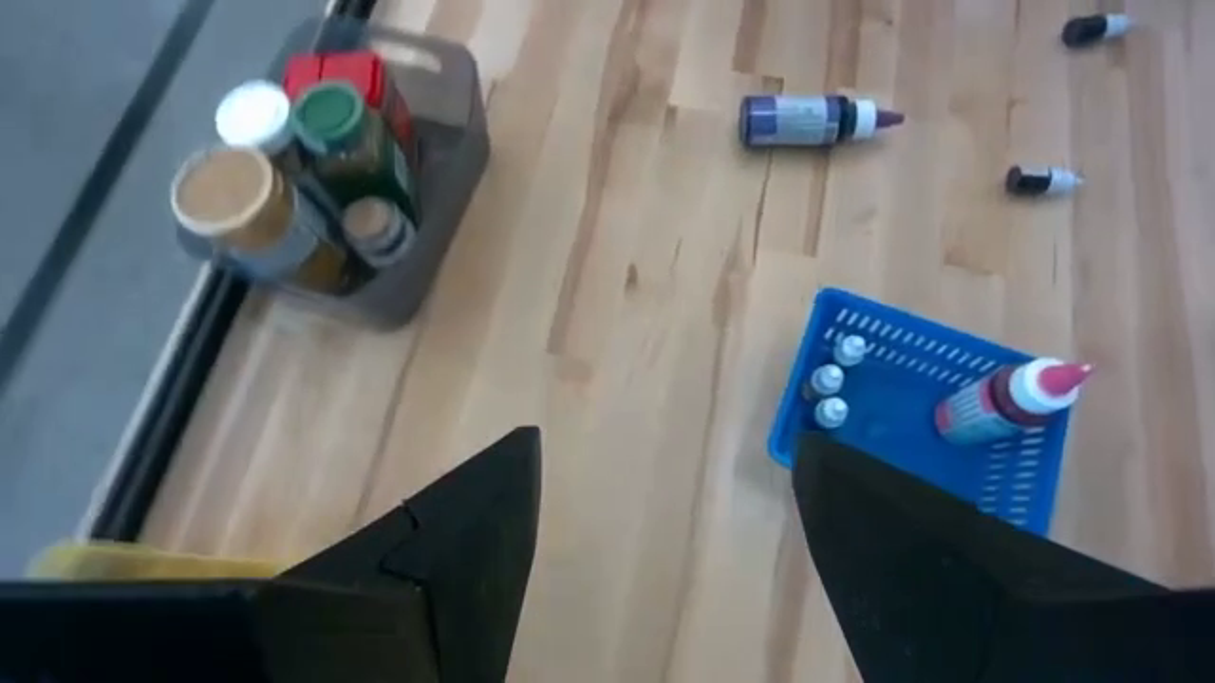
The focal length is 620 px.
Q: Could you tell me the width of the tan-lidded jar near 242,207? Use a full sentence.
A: The real width of the tan-lidded jar near 242,207 is roughly 5.4 cm.
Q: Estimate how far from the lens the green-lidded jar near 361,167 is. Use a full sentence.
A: The camera is separated from the green-lidded jar near 361,167 by 38.4 cm.
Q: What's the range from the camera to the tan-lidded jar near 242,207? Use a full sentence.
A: The tan-lidded jar near 242,207 sits 34.4 cm from the camera.
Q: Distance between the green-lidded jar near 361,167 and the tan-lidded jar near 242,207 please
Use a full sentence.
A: Taking depth into account, the green-lidded jar near 361,167 and the tan-lidded jar near 242,207 are 7.4 cm apart.
